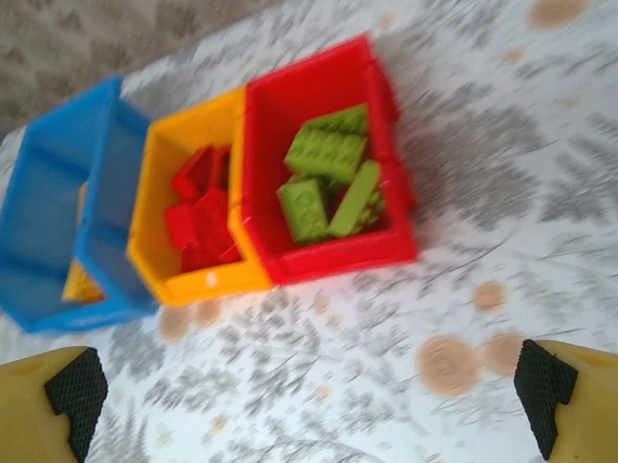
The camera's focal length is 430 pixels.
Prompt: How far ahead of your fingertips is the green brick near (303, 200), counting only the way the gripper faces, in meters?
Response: 0.251 meters

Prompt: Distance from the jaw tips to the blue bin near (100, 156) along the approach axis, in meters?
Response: 0.307 meters

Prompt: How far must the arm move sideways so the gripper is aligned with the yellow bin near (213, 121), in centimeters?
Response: Left 8.9 centimeters

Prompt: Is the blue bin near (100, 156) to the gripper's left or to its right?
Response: Left

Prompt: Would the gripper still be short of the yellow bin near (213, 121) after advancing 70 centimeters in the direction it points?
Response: No

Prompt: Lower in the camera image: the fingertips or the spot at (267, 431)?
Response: The spot at (267, 431)

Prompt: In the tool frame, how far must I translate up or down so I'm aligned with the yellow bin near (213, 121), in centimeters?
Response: Down 3.3 centimeters

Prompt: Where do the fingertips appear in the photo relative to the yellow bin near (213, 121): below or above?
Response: Below

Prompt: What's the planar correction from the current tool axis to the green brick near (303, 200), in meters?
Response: Left 0.001 meters / down 0.076 meters

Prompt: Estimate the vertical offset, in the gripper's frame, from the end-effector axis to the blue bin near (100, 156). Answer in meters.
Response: Down 0.056 meters

